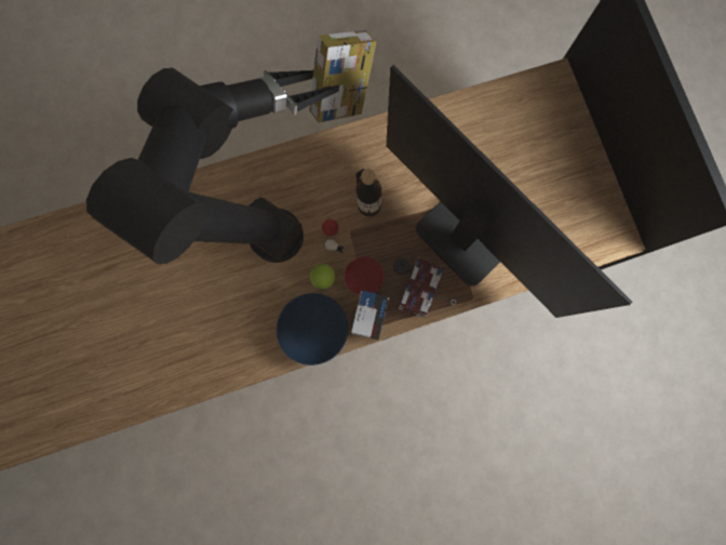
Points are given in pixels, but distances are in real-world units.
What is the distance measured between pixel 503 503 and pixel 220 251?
1.315 metres

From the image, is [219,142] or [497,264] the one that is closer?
[219,142]

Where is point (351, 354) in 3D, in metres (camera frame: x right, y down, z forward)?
(-0.040, 0.299, 1.897)

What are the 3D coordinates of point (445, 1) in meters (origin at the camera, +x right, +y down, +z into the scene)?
(0.339, -1.109, 2.099)

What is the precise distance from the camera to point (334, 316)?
1283 millimetres

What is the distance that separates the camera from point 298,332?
128.5cm

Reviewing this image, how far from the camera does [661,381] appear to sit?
6.084 feet

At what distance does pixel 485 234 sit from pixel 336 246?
37.1cm

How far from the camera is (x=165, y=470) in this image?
1.853m

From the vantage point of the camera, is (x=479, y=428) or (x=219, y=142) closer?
(x=219, y=142)

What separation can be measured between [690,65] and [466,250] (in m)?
1.550

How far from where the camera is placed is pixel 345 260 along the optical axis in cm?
131.4

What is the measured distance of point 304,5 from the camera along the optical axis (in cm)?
210.7

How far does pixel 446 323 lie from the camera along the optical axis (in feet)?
6.249

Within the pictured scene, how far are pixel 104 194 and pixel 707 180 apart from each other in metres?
1.085

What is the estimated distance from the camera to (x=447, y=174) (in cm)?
107.4

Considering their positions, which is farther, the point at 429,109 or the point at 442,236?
the point at 442,236
